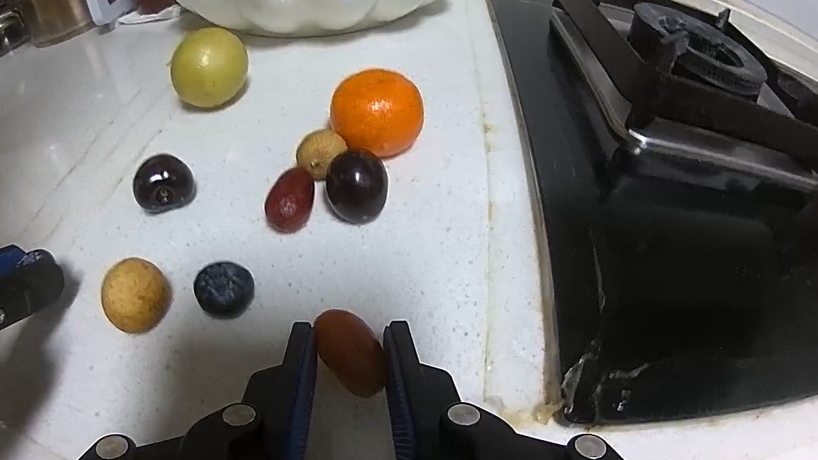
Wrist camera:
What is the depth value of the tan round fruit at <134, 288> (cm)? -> 13.5
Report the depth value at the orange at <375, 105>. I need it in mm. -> 183
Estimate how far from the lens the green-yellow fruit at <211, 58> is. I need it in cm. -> 21.9
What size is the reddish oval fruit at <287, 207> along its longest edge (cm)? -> 2.9
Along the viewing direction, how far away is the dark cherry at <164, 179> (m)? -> 0.177
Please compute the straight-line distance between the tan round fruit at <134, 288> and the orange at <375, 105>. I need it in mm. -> 124
